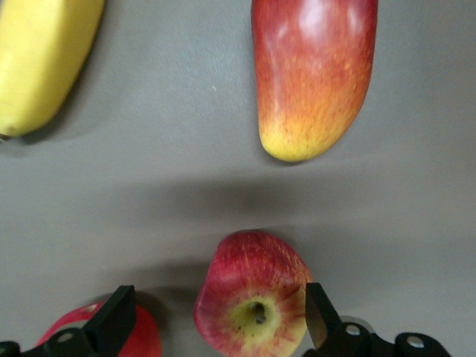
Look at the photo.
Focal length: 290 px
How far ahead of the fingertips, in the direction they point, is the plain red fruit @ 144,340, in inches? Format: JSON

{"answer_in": 0.5}

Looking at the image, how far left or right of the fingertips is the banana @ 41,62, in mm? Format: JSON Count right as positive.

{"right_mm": -96}

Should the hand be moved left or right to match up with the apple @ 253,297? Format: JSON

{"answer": "right"}

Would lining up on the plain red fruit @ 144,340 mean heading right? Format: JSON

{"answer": false}

